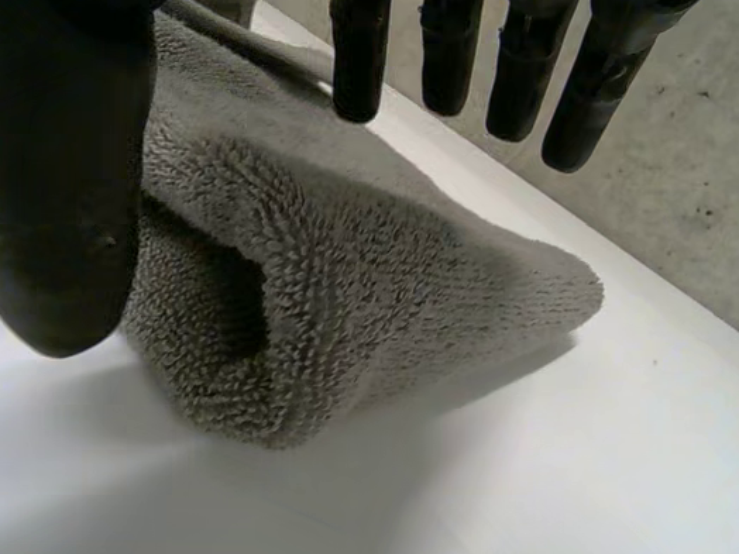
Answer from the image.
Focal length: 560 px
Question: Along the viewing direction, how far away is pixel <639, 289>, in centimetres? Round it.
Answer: 53

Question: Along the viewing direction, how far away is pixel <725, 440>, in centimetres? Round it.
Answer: 37

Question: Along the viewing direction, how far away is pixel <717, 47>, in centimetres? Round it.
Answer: 55

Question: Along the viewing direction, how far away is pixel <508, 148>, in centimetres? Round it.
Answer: 68

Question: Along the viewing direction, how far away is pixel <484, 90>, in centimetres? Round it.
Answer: 69

